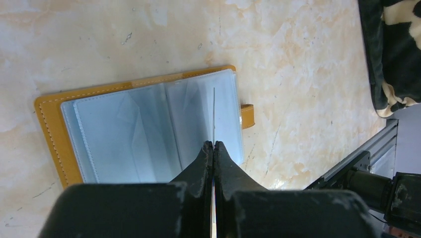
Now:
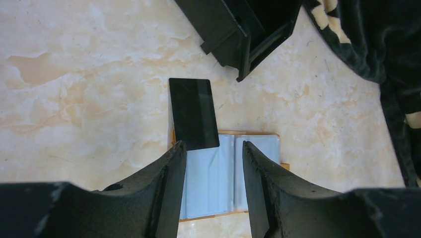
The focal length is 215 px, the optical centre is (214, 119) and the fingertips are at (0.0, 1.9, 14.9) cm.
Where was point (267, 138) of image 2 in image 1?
[217, 77]
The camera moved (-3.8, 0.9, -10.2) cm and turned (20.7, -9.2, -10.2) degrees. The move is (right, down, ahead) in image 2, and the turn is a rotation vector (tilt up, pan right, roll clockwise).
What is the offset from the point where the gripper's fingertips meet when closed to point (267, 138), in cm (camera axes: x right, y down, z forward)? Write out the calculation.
In image 1: (217, 77)
Lens distortion: small
Without the rotation = (217, 77) rotated by (-20.7, 9.2, 10.2) degrees = (253, 160)
Parallax in y = 160 − 138 = 22 px
Pixels from centre = 160 − 119 = 41 px
Depth = (focal length × move down − pixels from centre × move ahead) / parallax = (215 × 0.9 − 41 × (-10.2)) / 22 = (193.5 − (-418.2)) / 22 = 611.7 / 22 = 27.8 cm
Right of the camera = (x − centre x) × depth / focal length = (267 − 214) × 27.8 / 215 = 6.9 cm
Down from the camera = (y − centre y) × depth / focal length = (138 − 119) × 27.8 / 215 = 2.5 cm
From the fingertips = (right, down, depth) − fingertips = (6.9, 2.5, 27.8) − (0.0, 1.9, 14.9) = (6.9, 0.6, 12.9) cm
Is that point where the fingertips would close? no
